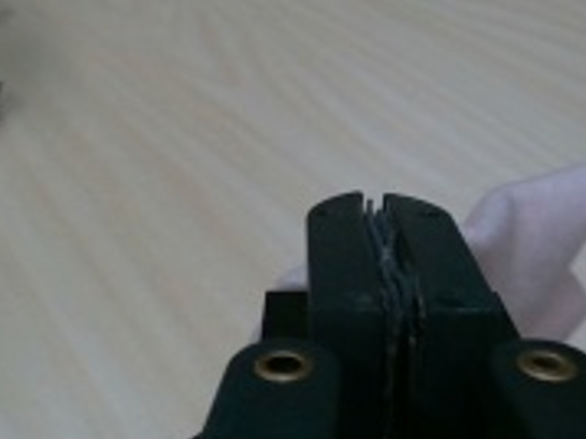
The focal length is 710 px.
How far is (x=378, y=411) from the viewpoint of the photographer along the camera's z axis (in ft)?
0.27

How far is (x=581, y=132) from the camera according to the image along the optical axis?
0.956ft

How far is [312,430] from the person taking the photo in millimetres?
63

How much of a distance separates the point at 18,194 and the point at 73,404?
121 millimetres

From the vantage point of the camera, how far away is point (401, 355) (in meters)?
0.08

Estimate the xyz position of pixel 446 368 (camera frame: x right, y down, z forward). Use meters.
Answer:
(0.017, 0.016, 0.078)

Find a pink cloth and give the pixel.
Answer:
(535,237)

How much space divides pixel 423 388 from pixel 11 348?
0.26 m

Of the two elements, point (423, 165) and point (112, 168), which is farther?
point (112, 168)

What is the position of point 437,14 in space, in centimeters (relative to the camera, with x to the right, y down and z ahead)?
(7.2, -10.2, 35.0)

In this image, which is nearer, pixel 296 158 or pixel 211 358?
pixel 211 358

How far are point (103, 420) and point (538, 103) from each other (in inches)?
8.67

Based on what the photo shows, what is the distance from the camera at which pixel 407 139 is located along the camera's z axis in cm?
31.0

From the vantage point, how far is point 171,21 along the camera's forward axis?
1.307 ft

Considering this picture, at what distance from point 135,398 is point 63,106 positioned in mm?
178

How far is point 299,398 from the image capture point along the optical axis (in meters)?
0.07

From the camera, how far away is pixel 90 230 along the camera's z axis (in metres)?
0.32

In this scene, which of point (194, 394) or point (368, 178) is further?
point (368, 178)
